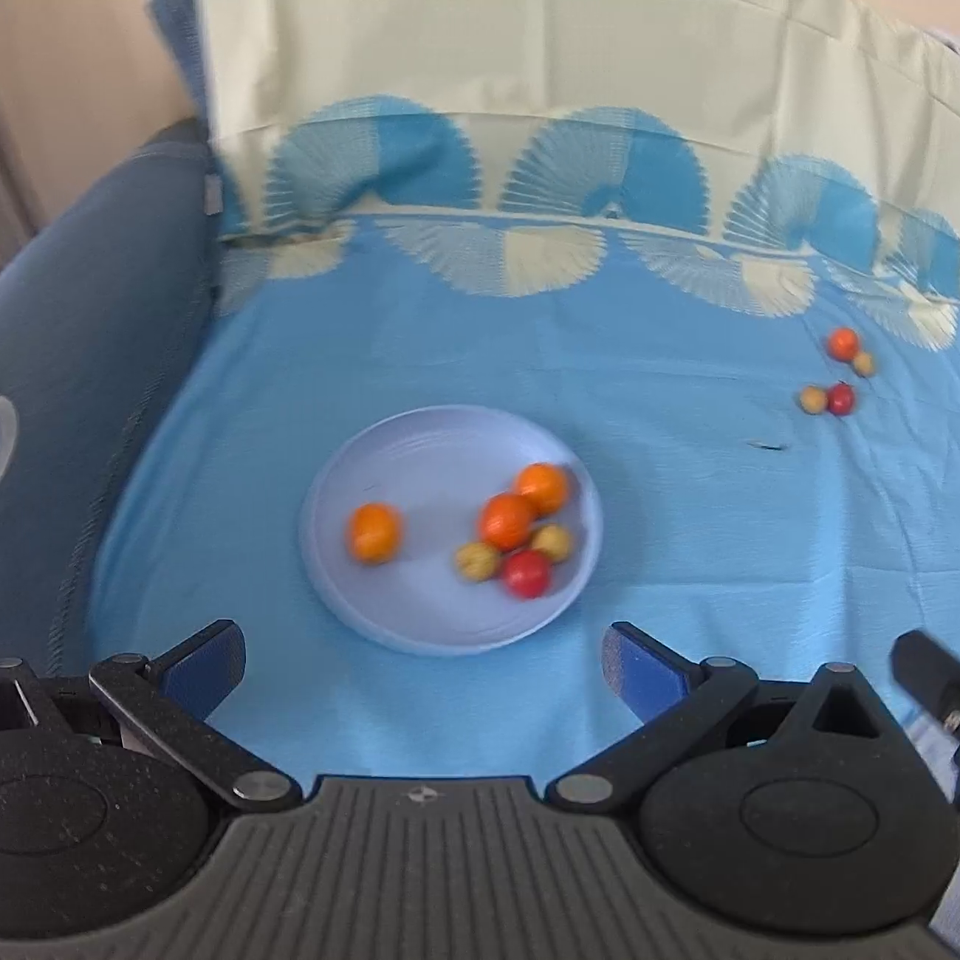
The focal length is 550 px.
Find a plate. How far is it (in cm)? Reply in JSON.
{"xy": [368, 613], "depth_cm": 33.8}
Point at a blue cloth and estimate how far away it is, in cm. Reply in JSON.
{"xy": [701, 517], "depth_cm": 37.8}
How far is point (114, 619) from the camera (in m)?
0.347
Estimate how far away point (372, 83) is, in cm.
48.8
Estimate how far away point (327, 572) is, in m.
0.348
